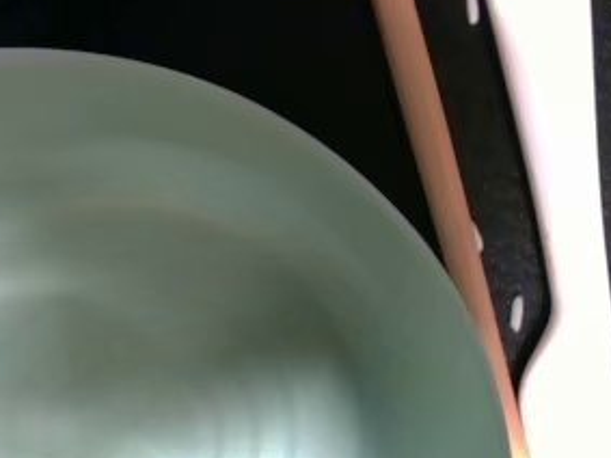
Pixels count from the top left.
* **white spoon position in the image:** (553, 154)
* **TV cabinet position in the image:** No TV cabinet in this image
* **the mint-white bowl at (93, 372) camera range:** 5.0 inches
